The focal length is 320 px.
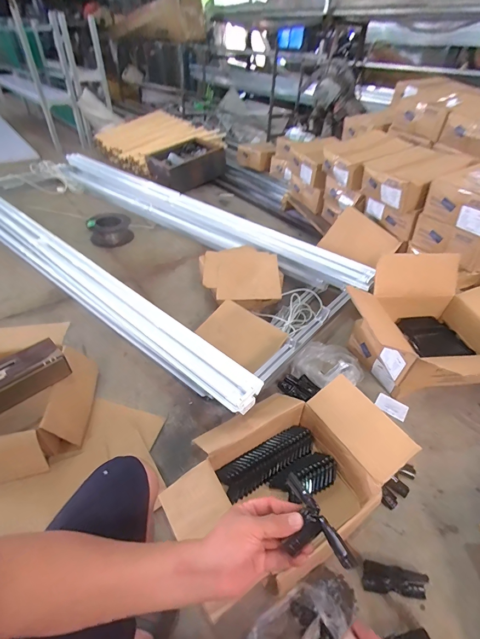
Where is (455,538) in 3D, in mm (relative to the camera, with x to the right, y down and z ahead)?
(525, 534, 781)

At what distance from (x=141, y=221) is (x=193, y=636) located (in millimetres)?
2053

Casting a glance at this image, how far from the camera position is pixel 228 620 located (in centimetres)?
66.1

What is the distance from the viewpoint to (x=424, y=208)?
4.251 feet

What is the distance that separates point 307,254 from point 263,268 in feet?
0.69

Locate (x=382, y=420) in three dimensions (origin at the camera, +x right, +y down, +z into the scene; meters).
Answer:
(0.361, 0.258, 0.813)

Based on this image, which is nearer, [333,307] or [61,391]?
[61,391]

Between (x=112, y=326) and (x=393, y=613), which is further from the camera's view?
(x=112, y=326)

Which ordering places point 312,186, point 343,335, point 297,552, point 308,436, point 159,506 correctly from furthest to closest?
point 312,186 → point 343,335 → point 308,436 → point 159,506 → point 297,552

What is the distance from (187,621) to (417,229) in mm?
1496

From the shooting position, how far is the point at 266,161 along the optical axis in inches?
104.38

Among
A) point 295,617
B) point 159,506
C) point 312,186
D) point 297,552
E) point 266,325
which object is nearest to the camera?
point 297,552

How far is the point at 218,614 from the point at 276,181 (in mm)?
2478

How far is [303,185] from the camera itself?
186.7 centimetres

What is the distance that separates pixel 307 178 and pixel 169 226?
35.85 inches

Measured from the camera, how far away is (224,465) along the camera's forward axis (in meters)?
0.87

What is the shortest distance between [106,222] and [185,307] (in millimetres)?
949

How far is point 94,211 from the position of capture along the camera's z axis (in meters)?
2.45

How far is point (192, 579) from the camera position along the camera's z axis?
0.36 m

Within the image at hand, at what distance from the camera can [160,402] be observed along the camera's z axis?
1063 millimetres

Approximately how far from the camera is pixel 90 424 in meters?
0.99

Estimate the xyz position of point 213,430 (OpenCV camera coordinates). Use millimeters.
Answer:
(-75, 319, 922)

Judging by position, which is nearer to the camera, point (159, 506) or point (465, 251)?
point (159, 506)
